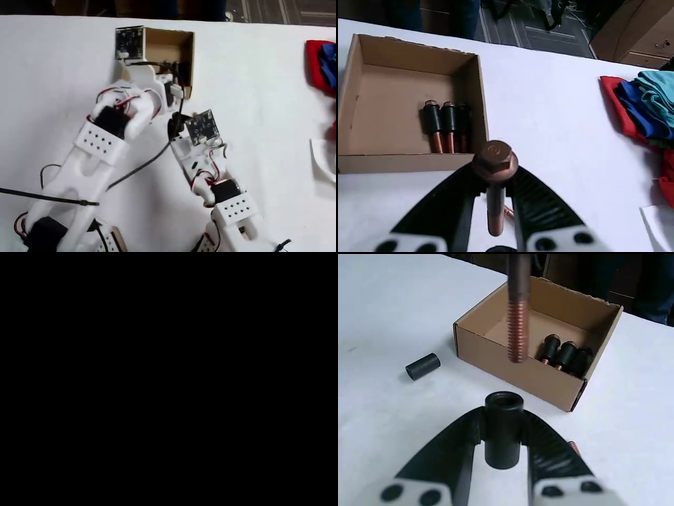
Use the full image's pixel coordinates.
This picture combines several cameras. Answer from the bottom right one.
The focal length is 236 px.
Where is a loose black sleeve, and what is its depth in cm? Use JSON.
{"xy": [423, 365], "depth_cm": 26.4}
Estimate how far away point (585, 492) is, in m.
0.076
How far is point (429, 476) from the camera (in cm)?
8.1
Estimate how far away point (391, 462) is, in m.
0.202
